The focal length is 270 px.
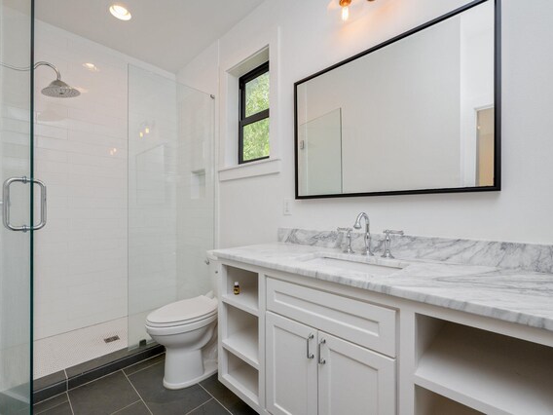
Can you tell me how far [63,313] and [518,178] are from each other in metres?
3.22

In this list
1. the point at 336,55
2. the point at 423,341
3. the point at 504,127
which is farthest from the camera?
the point at 336,55

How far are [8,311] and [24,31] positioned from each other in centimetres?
126

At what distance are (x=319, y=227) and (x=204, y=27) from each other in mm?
1992

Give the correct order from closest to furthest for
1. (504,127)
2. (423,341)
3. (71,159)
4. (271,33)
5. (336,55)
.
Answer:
(423,341), (504,127), (336,55), (271,33), (71,159)

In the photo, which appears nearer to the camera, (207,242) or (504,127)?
(504,127)

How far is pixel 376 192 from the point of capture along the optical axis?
1406 mm

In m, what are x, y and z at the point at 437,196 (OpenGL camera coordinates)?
(0.74, 0.05, -1.23)

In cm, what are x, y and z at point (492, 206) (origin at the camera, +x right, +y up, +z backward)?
(87, 1, -108)

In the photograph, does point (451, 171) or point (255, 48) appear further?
point (255, 48)

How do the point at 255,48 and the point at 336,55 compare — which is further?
the point at 255,48

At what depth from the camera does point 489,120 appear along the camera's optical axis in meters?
1.08

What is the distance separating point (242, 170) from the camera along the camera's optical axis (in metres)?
2.21

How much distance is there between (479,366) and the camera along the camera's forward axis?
0.85 metres

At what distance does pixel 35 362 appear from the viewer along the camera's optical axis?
1.85 metres

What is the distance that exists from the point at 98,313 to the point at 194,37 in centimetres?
268

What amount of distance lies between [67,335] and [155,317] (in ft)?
3.96

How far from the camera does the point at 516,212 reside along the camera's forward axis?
1.03 meters

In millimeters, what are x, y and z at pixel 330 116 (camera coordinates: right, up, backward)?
(326, 550, -1620)

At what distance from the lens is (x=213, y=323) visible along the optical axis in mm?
1815

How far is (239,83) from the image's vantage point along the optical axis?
2.47m

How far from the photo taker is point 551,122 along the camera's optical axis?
37.9 inches

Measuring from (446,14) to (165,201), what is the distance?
2238 millimetres
